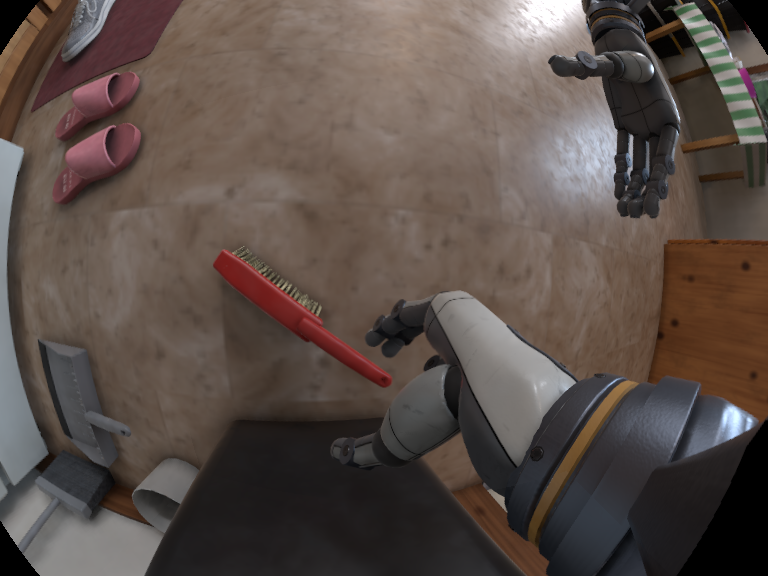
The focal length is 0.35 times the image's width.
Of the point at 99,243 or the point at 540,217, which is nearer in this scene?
the point at 99,243

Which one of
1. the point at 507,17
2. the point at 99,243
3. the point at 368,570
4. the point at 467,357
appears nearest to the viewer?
the point at 467,357

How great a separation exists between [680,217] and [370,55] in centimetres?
171.5

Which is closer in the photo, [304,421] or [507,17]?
[304,421]

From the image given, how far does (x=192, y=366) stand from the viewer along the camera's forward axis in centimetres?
34.1

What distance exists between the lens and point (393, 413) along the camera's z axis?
10.1 centimetres

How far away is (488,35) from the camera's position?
1.392 feet

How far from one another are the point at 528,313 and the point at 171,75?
84.1cm

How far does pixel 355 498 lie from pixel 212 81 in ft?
2.11

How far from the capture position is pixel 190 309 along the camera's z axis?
33.6 centimetres

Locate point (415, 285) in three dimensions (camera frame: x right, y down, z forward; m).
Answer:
(0.049, -0.004, 0.422)

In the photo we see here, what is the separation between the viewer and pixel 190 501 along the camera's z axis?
16.6cm

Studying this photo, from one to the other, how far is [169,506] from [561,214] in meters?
1.04

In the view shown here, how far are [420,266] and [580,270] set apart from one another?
425mm

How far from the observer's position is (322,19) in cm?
33.4

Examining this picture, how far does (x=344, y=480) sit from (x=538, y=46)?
1068mm

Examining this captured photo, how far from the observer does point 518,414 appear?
0.06 meters

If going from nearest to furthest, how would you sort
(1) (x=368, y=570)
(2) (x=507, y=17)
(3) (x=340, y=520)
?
(1) (x=368, y=570), (3) (x=340, y=520), (2) (x=507, y=17)

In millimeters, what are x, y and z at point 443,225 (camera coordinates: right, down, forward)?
(97, -102, 426)

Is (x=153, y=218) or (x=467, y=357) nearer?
(x=467, y=357)

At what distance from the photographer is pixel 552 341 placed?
20.34 inches

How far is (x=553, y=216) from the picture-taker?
491 millimetres

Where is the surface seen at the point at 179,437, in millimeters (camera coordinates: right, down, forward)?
(-369, 269, 336)
